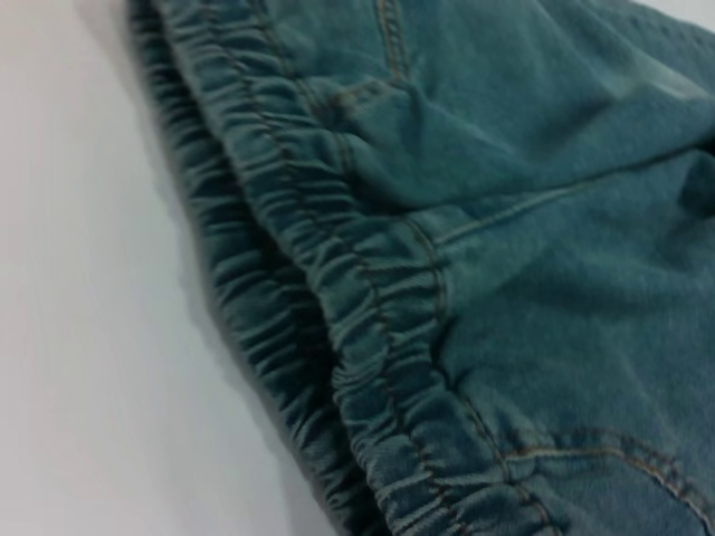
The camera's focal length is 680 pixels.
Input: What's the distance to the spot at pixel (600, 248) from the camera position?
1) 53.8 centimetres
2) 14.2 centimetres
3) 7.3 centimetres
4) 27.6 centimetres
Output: 4) 27.6 centimetres
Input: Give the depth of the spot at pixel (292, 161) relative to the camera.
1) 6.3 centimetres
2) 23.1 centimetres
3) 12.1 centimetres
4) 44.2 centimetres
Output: 2) 23.1 centimetres
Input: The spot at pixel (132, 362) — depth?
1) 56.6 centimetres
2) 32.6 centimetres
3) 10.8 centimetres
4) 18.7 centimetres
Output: 4) 18.7 centimetres
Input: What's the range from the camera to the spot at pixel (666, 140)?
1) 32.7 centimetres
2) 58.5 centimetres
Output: 1) 32.7 centimetres
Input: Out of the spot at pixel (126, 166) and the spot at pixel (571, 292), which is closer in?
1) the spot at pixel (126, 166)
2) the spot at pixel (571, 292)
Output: 1) the spot at pixel (126, 166)
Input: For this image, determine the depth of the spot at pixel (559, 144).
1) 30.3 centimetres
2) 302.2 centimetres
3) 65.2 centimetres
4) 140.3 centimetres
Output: 1) 30.3 centimetres
